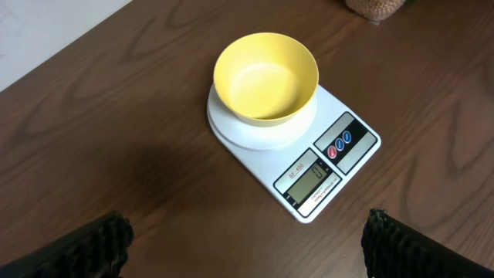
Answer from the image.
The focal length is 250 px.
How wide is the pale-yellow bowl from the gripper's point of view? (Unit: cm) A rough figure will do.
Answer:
11 cm
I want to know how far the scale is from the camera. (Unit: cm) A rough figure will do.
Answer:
31 cm
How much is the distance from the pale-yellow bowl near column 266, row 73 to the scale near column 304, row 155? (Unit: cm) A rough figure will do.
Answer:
12 cm
